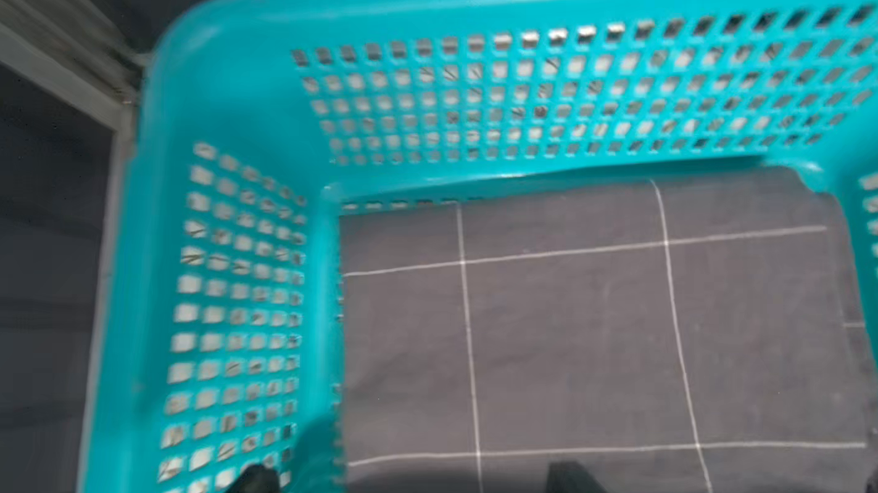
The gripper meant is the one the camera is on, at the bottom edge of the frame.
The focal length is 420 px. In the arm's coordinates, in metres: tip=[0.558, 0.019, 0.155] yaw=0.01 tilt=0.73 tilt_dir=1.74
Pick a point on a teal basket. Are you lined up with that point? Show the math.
Teal basket: at (812, 55)
Where the gripper would land if lowered straight down: (438, 418)
Error right in the picture ≈ 0.155 m
Error up in the picture ≈ 0.135 m
Picture right, in the arm's axes = (cos(yaw), sin(yaw)) = (cos(0.01), sin(0.01)) = (1.000, 0.010)
Picture up, in the arm's axes = (-sin(yaw), cos(yaw)) = (-0.010, 1.000)
Move = error right × picture right + error up × picture up = 0.155 × (1.000, 0.010) + 0.135 × (-0.010, 1.000) = (0.154, 0.137) m
New position = tip + move = (0.558, 0.019) + (0.154, 0.137) = (0.712, 0.156) m
Distance to move = √(0.154² + 0.137²) = 0.206 m
Lined up (within 0.02 m)? 0.206 ≥ 0.02, so no
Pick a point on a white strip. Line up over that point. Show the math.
White strip: at (652, 181)
Where the gripper would land if lowered straight down: (438, 418)
Error right in the picture ≈ 0.112 m
Error up in the picture ≈ 0.110 m
Picture right, in the arm's axes = (cos(yaw), sin(yaw)) = (cos(0.01), sin(0.01)) = (1.000, 0.010)
Picture up, in the arm's axes = (-sin(yaw), cos(yaw)) = (-0.010, 1.000)
Move = error right × picture right + error up × picture up = 0.112 × (1.000, 0.010) + 0.110 × (-0.010, 1.000) = (0.111, 0.111) m
New position = tip + move = (0.558, 0.019) + (0.111, 0.111) = (0.669, 0.130) m
Distance to move = √(0.111² + 0.111²) = 0.157 m
Already lined up (within 0.02 m)? 0.157 ≥ 0.02, so no
